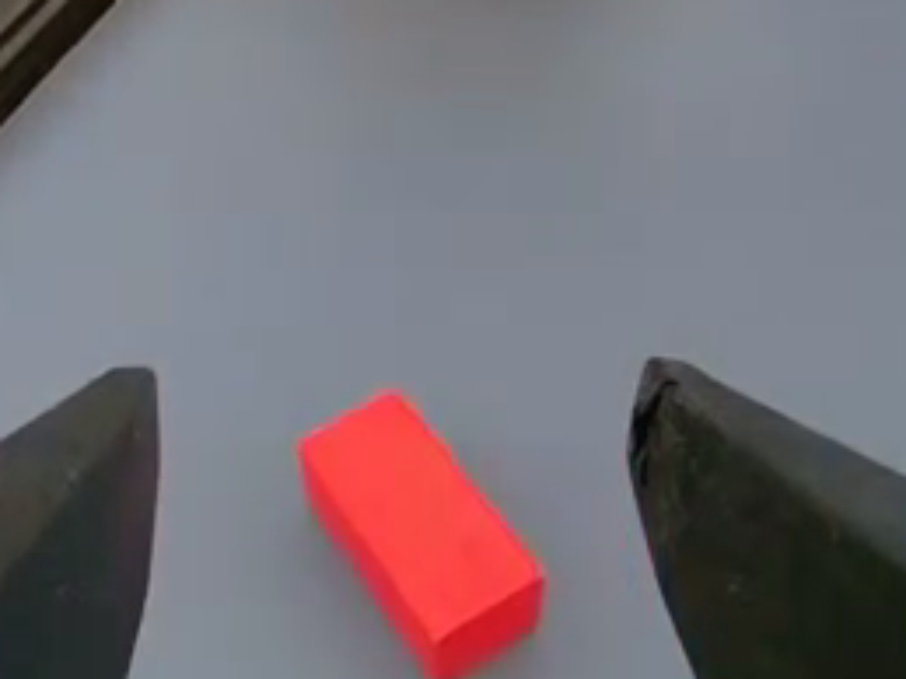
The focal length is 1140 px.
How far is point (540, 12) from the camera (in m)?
0.418
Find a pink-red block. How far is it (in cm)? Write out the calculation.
Pixel: (414, 526)
Opposite edges: (342, 414), (506, 653)
Size in pixels = √((506 - 342)² + (653 - 414)²) = 290 px
Actual size ≈ 6.7 cm
Distance = focal length × actual size / size in pixels = 1140 × 6.7 / 290 = 26.3 cm
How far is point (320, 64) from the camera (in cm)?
41.5
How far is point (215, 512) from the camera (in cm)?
29.9
